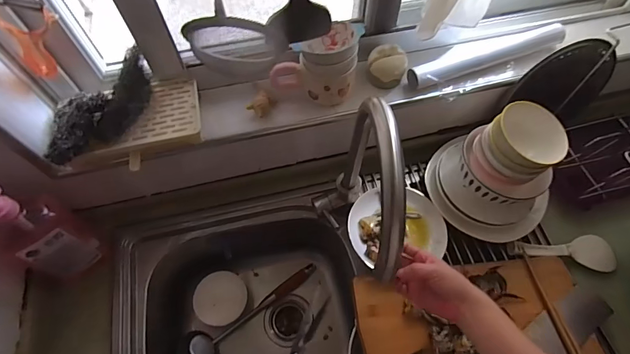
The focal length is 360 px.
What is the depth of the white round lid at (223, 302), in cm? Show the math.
Edge pixels: (220, 270), (220, 327)
Real size ≈ 12.4 cm
Size in the image = 327 - 270 = 57 px
Distance = focal length · real size / size in the image = 360 · 12.4 / 57 = 78.3 cm
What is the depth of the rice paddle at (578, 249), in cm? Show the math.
Edge pixels: (507, 244), (617, 266)
Real size ≈ 20.2 cm
Size in the image = √((617 - 507)² + (266 - 244)²) = 112 px
Distance = focal length · real size / size in the image = 360 · 20.2 / 112 = 64.9 cm
